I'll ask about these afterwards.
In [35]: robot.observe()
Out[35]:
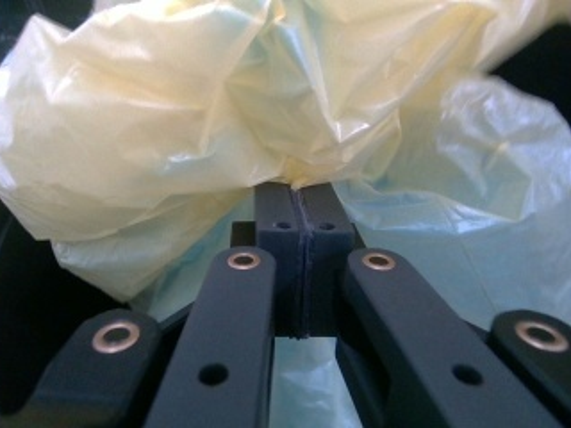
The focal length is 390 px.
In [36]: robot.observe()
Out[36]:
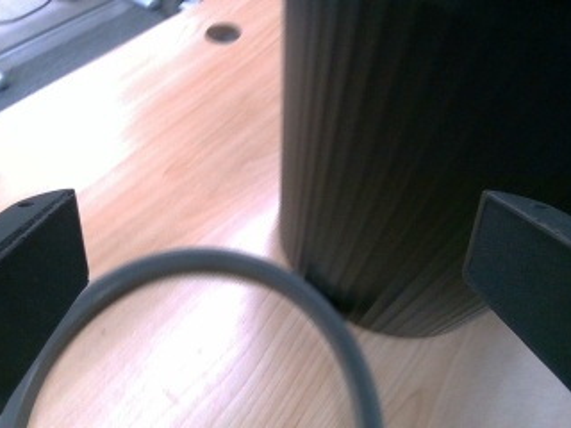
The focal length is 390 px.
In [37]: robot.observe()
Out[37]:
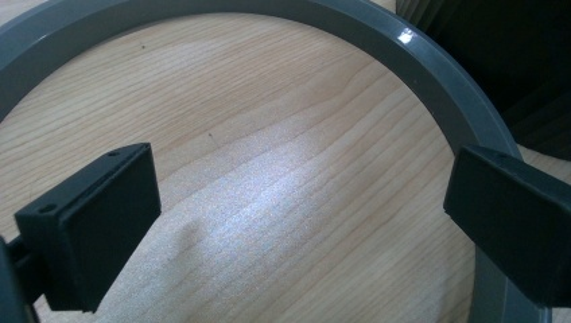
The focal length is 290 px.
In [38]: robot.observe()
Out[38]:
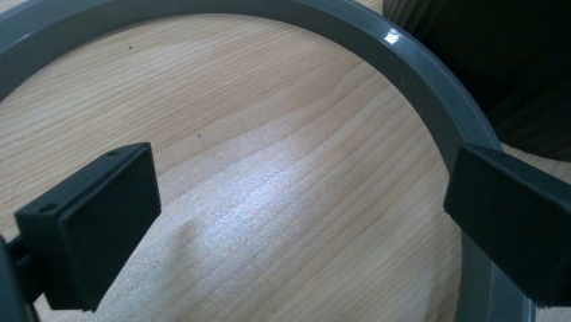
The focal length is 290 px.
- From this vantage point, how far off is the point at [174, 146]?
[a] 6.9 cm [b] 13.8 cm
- [b] 13.8 cm
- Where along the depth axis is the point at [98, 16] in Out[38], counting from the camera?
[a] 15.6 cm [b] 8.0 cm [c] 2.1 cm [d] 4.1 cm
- [a] 15.6 cm
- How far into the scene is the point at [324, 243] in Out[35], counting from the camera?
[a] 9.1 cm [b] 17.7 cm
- [a] 9.1 cm
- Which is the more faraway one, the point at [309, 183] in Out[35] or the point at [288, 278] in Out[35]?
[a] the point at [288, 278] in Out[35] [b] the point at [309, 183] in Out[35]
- [b] the point at [309, 183] in Out[35]
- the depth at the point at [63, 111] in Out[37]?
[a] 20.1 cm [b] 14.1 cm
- [b] 14.1 cm
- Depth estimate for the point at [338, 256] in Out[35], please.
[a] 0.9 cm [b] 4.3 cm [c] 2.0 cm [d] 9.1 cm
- [d] 9.1 cm
